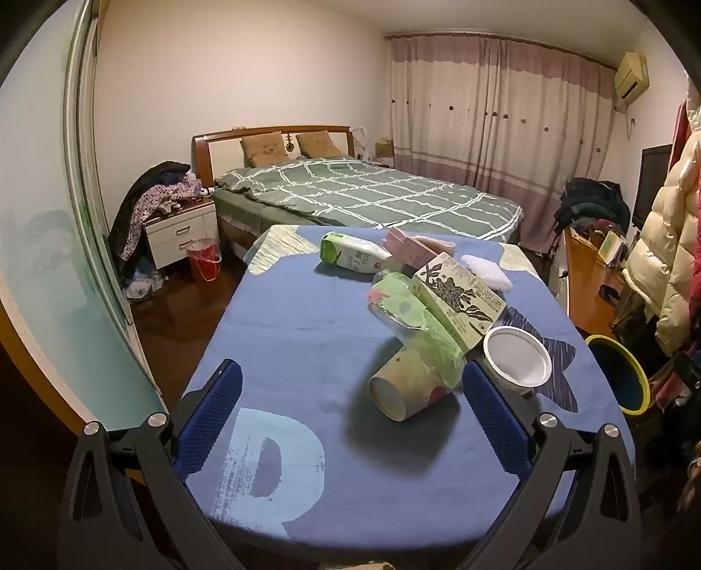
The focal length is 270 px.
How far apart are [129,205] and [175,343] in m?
1.143

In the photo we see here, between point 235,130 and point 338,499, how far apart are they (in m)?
2.674

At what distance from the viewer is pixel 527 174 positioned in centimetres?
234.2

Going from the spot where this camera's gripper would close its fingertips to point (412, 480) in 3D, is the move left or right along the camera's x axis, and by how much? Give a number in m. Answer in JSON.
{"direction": "right", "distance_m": 0.059}

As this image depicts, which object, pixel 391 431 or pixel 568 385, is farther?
pixel 568 385

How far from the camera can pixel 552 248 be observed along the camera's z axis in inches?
93.20

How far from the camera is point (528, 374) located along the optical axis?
26.1 centimetres

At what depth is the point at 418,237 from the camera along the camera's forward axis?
0.482 m

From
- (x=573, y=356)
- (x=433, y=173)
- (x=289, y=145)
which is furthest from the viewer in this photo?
(x=433, y=173)

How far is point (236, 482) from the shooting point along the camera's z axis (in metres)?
0.183

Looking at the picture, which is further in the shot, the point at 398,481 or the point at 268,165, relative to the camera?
the point at 268,165

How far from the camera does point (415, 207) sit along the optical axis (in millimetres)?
1538

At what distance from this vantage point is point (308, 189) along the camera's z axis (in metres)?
1.807

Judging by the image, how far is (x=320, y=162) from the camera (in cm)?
239.2

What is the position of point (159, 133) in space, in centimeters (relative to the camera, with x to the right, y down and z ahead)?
(-156.4, -129.2, 154.9)

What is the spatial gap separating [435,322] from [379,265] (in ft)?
0.762

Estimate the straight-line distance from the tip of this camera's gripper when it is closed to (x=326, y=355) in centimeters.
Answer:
20.7

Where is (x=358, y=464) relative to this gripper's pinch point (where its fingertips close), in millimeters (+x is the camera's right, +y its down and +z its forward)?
(10, 128, 83)

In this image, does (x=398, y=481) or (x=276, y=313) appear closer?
(x=398, y=481)

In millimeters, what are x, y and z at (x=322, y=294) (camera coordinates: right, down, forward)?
(-42, 10, 436)

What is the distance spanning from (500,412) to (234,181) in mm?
2290

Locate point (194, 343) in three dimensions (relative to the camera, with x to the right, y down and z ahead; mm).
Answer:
(-879, 310, 1344)

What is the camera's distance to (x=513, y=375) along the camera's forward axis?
28.0 centimetres

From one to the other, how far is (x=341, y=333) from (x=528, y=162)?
10.347 ft

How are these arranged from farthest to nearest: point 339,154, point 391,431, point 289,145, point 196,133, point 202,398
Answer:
point 339,154 > point 289,145 > point 196,133 > point 391,431 > point 202,398

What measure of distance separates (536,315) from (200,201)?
2.185 meters

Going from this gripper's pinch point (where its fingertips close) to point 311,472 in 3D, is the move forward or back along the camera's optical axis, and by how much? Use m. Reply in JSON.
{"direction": "forward", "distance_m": 0.073}
